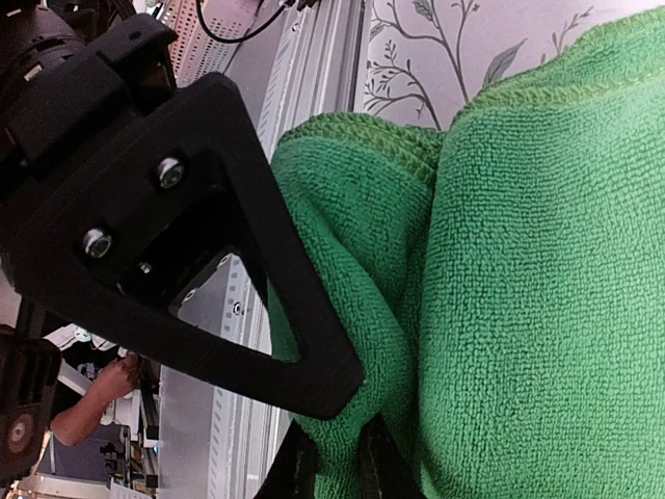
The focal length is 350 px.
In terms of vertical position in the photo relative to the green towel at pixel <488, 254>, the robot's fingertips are further down.
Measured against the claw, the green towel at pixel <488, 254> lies right.
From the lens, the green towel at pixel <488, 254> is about 6.9 cm away.
